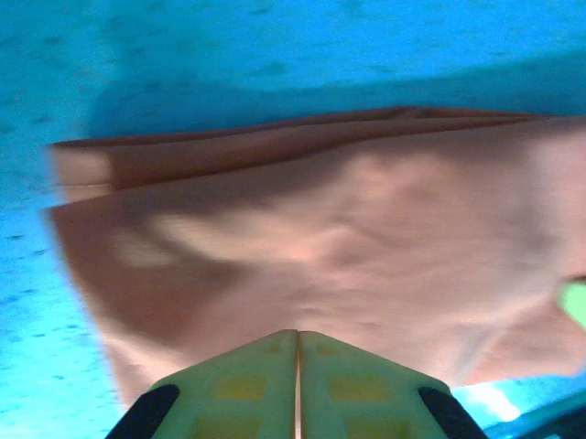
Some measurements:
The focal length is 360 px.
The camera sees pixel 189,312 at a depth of 12.3 centimeters.
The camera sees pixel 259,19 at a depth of 10.4 centimeters.
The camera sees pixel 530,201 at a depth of 13.9 centimeters.
